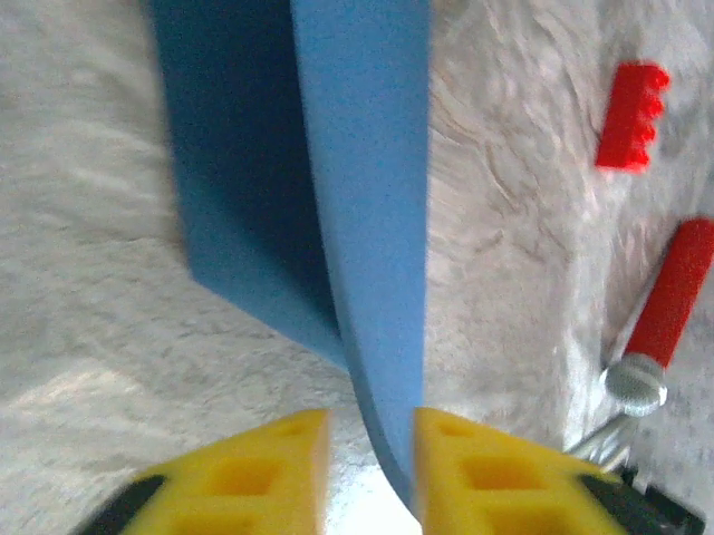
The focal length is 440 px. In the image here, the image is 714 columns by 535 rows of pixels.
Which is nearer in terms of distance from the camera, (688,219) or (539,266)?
(539,266)

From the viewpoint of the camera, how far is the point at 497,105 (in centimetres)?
19.0

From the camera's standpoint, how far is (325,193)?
100 millimetres

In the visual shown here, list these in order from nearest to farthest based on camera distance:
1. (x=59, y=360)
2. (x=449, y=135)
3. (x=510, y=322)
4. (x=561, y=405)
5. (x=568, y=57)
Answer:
(x=59, y=360) → (x=449, y=135) → (x=568, y=57) → (x=510, y=322) → (x=561, y=405)

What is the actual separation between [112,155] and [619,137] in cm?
27.9

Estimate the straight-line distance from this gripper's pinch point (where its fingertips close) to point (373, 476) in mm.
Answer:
123

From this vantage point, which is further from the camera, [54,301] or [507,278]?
[507,278]

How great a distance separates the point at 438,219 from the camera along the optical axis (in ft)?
0.600

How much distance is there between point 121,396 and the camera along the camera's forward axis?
11.1cm

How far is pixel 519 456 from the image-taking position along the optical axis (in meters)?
0.070

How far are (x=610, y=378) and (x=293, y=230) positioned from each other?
1.364ft

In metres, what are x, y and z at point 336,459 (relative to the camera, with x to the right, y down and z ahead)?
(-0.011, 0.078, 0.178)

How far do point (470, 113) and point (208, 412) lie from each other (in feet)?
0.486

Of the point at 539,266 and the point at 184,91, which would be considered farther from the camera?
the point at 539,266

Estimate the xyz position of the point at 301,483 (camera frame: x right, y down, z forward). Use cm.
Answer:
(-1.0, 3.4, 6.9)

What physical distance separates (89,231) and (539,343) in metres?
0.274

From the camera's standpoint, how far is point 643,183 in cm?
36.1

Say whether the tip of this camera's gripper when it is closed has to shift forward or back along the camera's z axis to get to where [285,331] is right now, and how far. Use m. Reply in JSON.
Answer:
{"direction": "forward", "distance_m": 0.048}

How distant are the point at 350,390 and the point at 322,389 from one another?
16mm

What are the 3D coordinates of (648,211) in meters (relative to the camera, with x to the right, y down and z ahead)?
(0.261, -0.052, 0.394)

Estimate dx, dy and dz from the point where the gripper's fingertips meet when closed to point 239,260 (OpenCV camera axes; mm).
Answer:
(-35, -37, 26)

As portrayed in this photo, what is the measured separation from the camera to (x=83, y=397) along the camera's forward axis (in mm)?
105

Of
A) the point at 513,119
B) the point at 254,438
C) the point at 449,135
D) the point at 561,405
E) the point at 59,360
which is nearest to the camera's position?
the point at 254,438

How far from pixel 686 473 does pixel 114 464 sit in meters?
0.752

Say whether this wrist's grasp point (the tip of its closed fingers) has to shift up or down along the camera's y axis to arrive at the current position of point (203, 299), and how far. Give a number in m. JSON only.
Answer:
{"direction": "up", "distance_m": 0.026}

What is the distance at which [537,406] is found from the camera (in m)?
0.325

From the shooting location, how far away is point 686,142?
1.386ft
